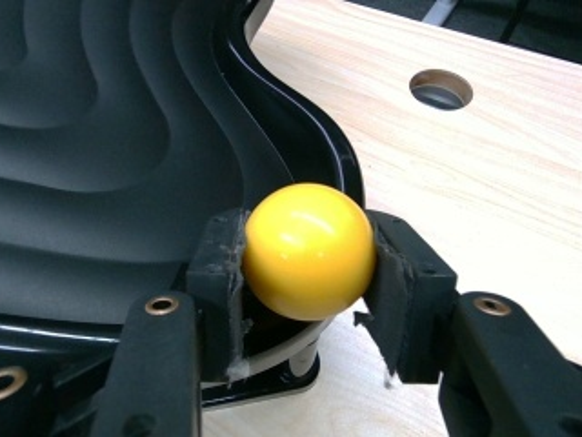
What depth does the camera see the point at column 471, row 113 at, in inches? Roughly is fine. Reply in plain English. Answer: 12 inches, roughly.
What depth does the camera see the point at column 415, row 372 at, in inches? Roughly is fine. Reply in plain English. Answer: 3 inches, roughly.
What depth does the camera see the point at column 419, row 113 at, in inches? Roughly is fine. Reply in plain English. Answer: 12 inches, roughly.
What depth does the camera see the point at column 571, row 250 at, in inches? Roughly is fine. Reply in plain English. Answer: 10 inches, roughly.
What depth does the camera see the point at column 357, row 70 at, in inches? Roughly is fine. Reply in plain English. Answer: 13 inches, roughly.
